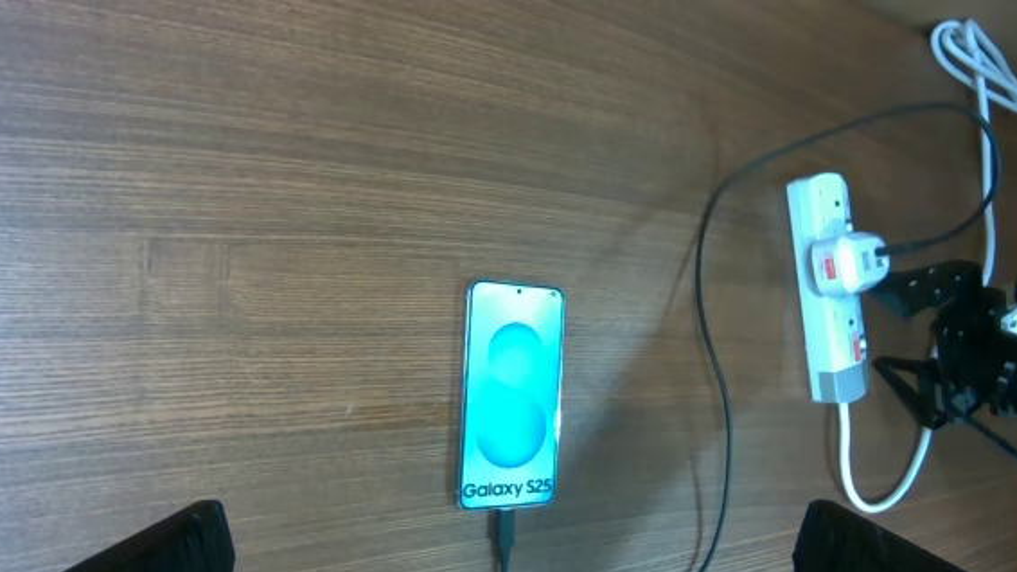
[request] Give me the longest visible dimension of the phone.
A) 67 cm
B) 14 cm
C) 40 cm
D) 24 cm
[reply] B
